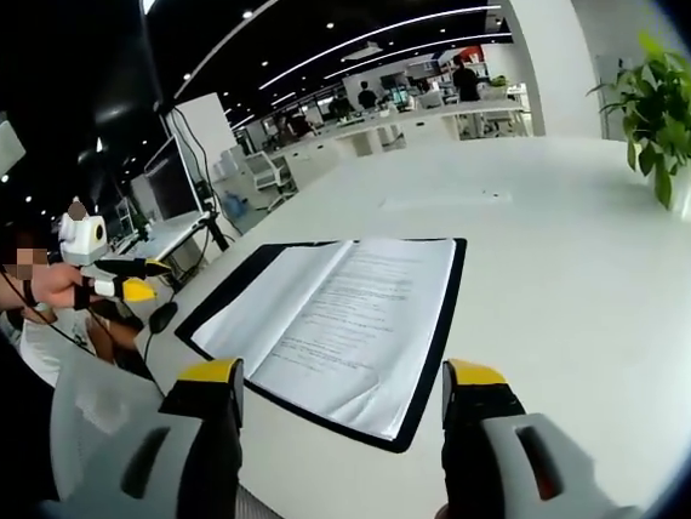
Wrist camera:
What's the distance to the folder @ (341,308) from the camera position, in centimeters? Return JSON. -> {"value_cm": 32.6}
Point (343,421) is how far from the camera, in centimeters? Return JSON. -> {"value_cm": 19.8}
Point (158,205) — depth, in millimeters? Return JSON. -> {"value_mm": 734}
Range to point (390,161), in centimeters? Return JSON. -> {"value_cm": 92.0}
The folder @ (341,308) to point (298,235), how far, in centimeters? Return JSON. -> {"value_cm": 32.2}
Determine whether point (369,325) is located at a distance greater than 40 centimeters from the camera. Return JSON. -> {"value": false}
